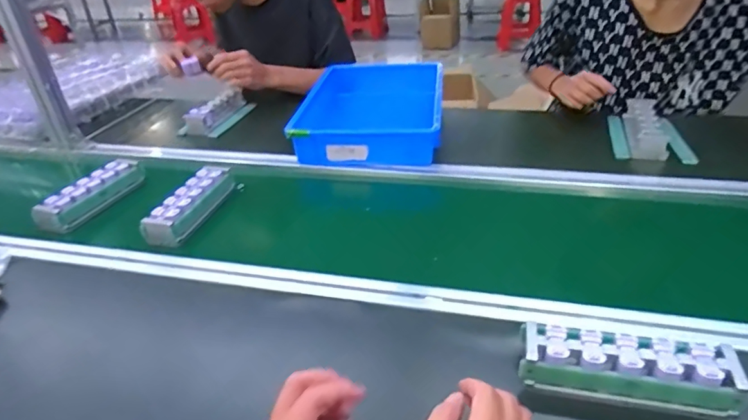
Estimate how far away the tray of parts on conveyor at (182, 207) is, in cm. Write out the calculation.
Endpoints: (147, 243), (229, 168)
True span ≈ 18.7 cm
Span in pixels = √((229 - 147)² + (243 - 168)²) = 111 px
Focal length ≈ 500 px
Depth = focal length × true span / span in pixels = 500 × 18.7 / 111 = 84.2 cm
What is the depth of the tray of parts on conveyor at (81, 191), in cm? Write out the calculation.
Endpoints: (37, 226), (138, 161)
True span ≈ 21.3 cm
Span in pixels = √((138 - 37)² + (226 - 161)²) = 120 px
Depth = focal length × true span / span in pixels = 500 × 21.3 / 120 = 88.8 cm
